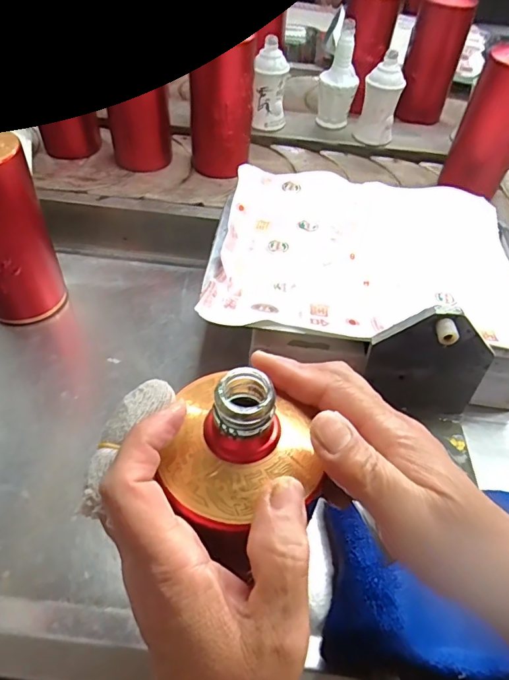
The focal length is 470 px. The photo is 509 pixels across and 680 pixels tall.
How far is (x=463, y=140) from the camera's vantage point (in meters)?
0.651

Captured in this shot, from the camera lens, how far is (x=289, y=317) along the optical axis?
0.441 metres

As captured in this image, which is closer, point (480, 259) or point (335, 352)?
point (335, 352)

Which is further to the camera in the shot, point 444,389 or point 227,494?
point 444,389

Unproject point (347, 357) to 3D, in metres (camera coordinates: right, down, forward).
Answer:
(0.085, 0.016, 0.430)

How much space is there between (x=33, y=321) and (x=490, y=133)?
60.8 cm

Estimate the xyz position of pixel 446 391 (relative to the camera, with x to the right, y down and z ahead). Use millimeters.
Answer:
(166, 44, 409)

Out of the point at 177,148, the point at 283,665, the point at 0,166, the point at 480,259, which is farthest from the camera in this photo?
the point at 177,148

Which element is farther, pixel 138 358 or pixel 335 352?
pixel 138 358

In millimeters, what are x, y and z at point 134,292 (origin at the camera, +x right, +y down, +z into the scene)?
(-140, -56, 553)

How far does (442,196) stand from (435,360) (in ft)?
1.037

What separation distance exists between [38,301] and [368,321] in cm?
34.6

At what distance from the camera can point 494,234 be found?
57.7cm

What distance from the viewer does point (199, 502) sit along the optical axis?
196 millimetres

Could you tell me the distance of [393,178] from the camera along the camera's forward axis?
705 mm

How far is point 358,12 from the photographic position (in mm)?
777

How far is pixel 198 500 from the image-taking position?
19.6 cm

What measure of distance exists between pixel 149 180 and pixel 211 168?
0.088 meters

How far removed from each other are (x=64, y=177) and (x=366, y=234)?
0.414 m

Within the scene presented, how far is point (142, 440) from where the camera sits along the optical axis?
7.32 inches

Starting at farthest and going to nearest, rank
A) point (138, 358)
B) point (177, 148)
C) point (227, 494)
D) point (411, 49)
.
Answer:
point (411, 49) → point (177, 148) → point (138, 358) → point (227, 494)

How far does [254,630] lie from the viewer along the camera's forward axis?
0.554ft

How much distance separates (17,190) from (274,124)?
45.3cm
